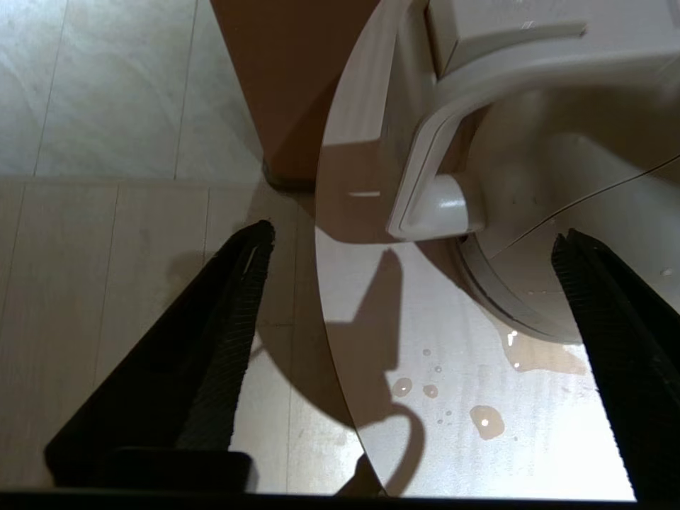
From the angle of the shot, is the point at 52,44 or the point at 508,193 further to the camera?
the point at 52,44

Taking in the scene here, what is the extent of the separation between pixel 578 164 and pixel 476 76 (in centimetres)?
5.8

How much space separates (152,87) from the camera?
3.873ft

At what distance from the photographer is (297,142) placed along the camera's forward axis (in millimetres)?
907

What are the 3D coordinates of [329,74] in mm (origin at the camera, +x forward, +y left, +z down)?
(686, 14, -266)

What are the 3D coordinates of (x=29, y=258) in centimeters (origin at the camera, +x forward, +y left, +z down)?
(108.1, 68.7, 0.9)

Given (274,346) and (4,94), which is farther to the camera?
(4,94)

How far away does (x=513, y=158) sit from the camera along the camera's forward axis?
164mm

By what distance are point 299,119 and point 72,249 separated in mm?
630

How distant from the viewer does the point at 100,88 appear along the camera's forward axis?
1.182 metres

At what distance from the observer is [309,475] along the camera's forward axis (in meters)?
0.968

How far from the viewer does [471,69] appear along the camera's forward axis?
0.096 meters

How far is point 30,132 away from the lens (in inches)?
45.48

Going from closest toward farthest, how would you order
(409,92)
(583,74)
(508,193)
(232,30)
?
(583,74) < (409,92) < (508,193) < (232,30)

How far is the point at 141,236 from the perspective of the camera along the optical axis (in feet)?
3.571

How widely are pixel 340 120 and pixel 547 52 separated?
207 millimetres

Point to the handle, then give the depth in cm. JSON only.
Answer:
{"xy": [438, 210], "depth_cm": 19.5}

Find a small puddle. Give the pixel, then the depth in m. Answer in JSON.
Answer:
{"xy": [487, 422], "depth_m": 0.246}

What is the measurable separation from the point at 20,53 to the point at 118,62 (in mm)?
237
